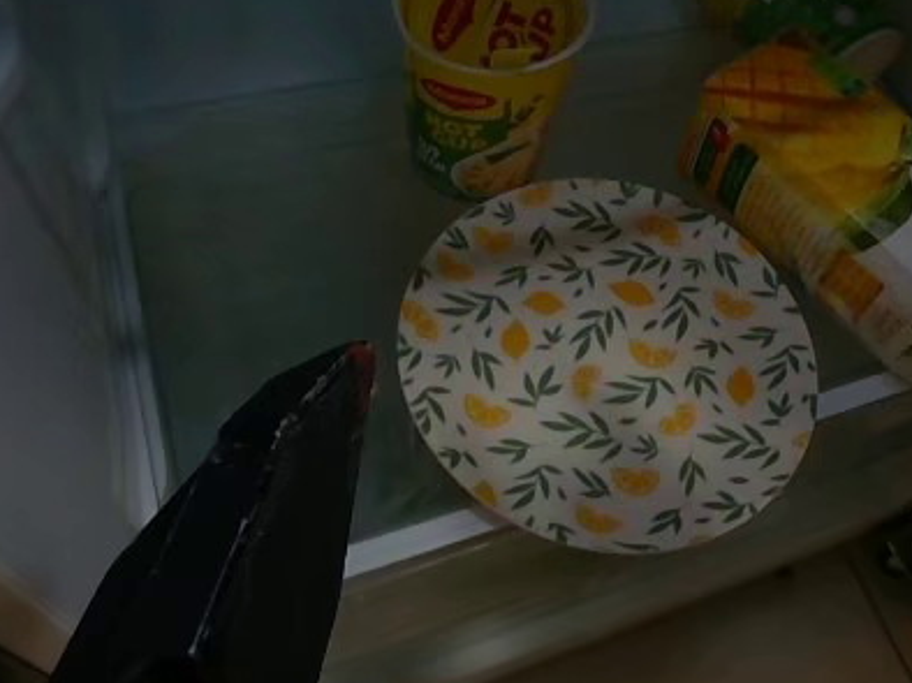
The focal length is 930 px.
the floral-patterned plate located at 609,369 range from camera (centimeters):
33
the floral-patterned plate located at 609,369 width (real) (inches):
6
